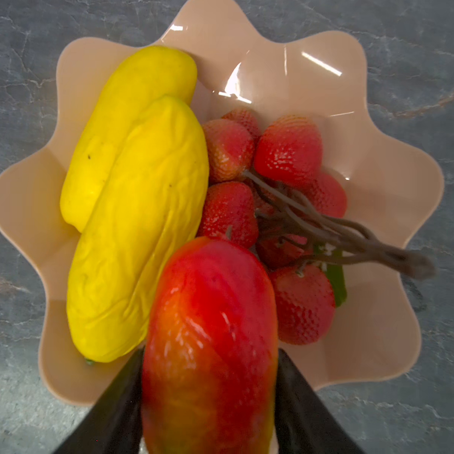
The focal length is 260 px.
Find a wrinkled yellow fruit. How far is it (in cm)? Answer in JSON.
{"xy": [143, 220], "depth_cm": 10.4}
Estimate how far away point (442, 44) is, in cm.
25.3
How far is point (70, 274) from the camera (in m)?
0.113
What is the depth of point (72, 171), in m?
0.143
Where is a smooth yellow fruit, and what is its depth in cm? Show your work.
Pixel: (115, 117)
Opposite edges: (60, 196), (182, 52)
Span in the image = √((182 - 60)² + (196 - 52)²) = 189 px
Physical span ≈ 11.0 cm
Depth = focal length · physical span / span in the image = 260 · 11.0 / 189 = 15.1 cm
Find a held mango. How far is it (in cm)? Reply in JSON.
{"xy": [210, 342], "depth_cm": 6.9}
